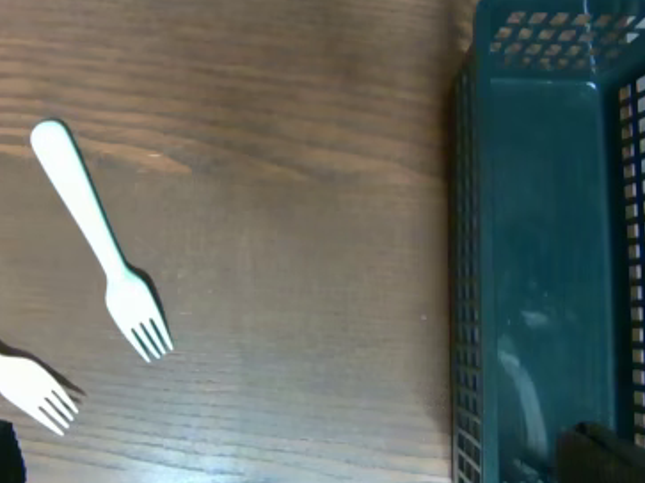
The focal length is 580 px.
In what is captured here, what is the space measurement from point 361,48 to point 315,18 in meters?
0.04

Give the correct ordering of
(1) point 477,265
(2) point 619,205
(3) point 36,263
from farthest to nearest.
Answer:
(2) point 619,205 → (3) point 36,263 → (1) point 477,265

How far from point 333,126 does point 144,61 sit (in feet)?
0.41

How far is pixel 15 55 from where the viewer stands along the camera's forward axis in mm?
350

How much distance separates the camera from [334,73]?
0.37 meters

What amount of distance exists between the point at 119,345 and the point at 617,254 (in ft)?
1.03

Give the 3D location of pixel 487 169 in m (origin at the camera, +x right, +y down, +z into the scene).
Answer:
(0.080, -0.035, 0.289)

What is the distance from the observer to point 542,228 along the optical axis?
0.37 metres

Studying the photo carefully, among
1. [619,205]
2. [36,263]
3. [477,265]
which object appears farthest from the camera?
[619,205]

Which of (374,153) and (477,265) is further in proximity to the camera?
(374,153)

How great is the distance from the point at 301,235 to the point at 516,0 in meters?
0.17

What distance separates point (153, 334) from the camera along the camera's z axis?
1.115 ft

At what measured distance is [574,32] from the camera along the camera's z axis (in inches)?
13.11

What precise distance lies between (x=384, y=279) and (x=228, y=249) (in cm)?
9.8

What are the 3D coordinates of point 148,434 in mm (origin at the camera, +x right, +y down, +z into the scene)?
(-104, 115, 335)

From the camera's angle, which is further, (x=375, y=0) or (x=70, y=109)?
(x=375, y=0)

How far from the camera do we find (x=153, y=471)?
33.3 centimetres

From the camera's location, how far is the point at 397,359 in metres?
0.36

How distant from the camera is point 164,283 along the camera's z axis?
346 mm

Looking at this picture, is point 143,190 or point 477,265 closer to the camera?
point 477,265

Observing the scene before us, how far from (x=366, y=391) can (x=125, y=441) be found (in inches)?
5.81

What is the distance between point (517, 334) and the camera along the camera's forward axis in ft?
1.20

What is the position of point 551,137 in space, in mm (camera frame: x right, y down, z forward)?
(146, -66, 381)
